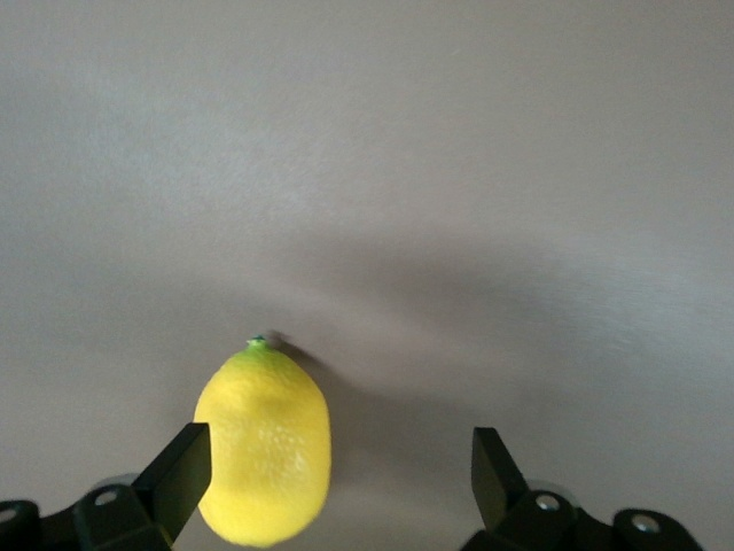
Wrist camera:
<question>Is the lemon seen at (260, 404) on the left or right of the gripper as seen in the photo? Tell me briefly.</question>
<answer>The lateral correction needed for the lemon seen at (260, 404) is to the left.</answer>
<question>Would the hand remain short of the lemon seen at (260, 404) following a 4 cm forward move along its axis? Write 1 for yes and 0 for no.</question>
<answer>0</answer>
